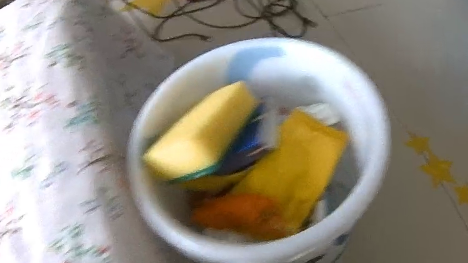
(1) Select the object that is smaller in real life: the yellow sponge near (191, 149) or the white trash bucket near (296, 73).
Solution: the yellow sponge
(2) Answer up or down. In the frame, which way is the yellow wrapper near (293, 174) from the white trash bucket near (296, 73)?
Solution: down
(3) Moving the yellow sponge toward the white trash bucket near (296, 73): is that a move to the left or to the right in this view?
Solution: right
